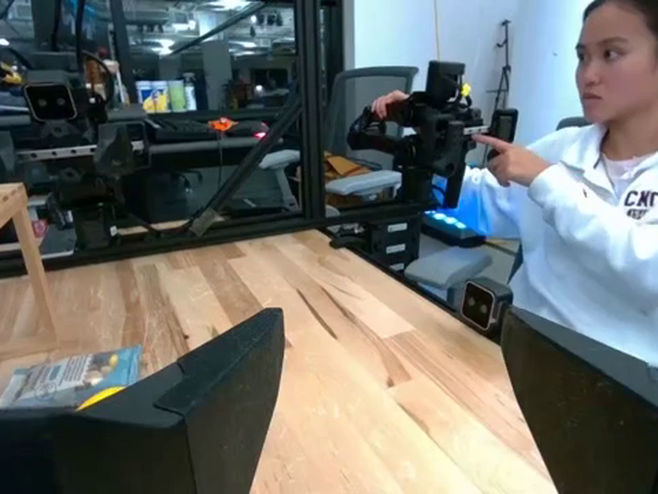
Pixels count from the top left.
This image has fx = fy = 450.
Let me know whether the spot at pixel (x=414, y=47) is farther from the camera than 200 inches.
No
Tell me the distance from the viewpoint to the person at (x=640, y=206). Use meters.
0.517
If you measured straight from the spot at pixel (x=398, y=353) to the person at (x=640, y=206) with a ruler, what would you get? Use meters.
0.351
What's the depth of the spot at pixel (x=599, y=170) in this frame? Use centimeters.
55.9
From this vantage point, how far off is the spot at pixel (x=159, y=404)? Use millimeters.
62
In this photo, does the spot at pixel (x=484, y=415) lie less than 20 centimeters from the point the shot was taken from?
No
